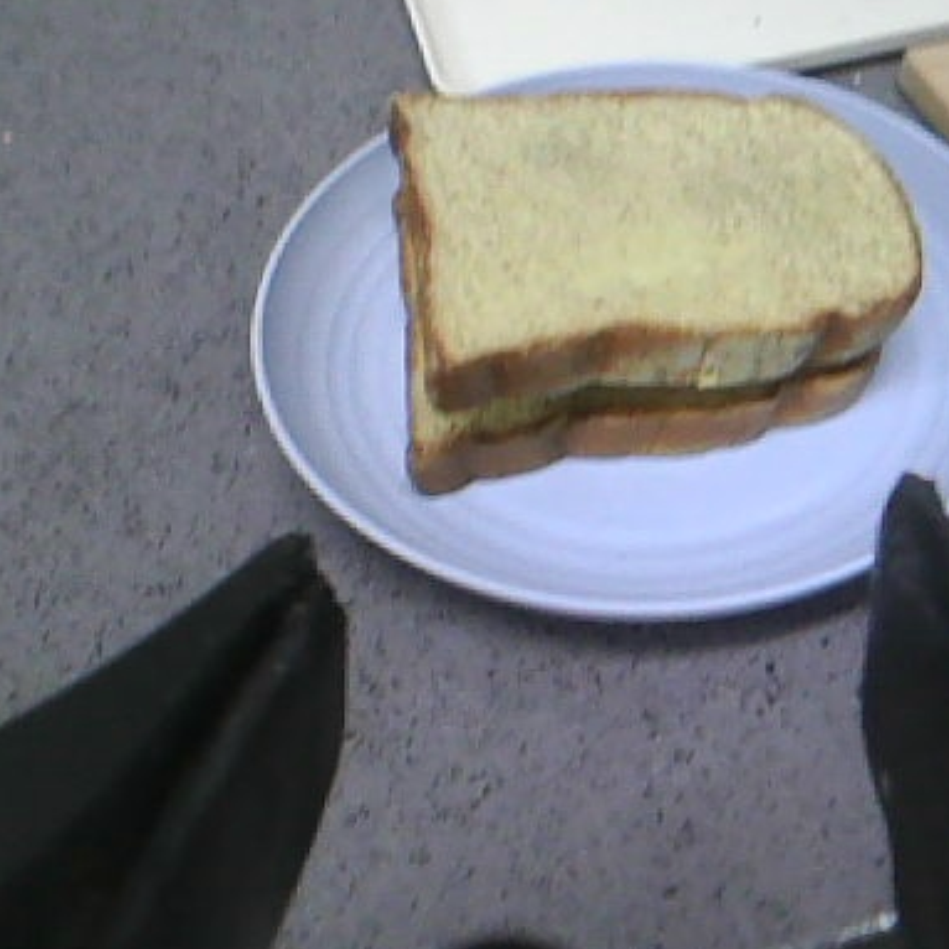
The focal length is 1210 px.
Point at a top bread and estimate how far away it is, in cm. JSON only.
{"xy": [608, 239], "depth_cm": 32.5}
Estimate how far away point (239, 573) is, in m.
0.10
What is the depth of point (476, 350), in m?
0.29
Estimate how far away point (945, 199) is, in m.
0.38
